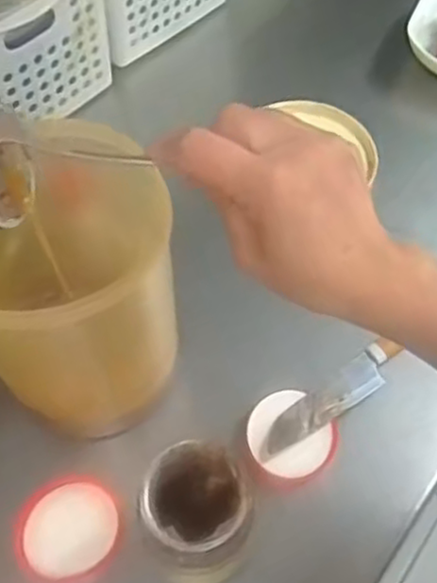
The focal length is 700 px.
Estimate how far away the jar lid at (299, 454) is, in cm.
48.2
